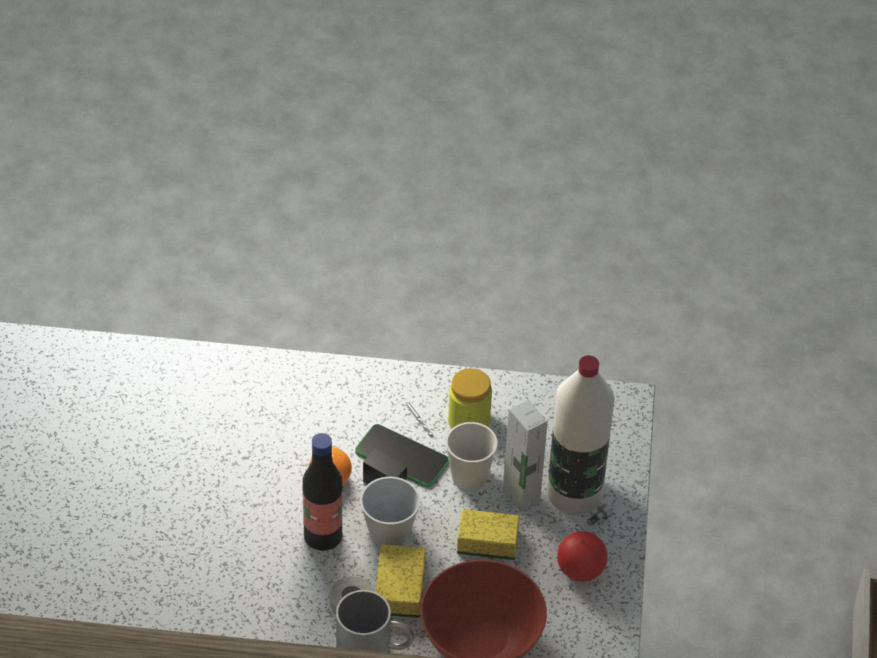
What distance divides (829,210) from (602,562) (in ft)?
5.54

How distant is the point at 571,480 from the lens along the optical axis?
12.300ft

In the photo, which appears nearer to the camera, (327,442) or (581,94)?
(327,442)

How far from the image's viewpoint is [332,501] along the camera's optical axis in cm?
366.7

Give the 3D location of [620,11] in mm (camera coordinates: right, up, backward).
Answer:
(417, 726, -5564)

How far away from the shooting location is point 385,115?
209.20 inches

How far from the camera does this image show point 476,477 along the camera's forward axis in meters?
3.81

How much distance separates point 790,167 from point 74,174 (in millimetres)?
1532

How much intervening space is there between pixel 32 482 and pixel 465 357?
4.115 ft

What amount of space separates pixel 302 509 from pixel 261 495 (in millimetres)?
71

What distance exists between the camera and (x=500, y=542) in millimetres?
3720

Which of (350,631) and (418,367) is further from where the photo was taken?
(418,367)

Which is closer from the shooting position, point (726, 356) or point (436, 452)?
point (436, 452)

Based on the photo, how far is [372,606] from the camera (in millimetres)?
3610

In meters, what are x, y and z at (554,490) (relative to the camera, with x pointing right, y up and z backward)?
(0.180, -0.251, -3.793)

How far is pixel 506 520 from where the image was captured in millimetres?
3748

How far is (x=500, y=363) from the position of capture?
4844 mm
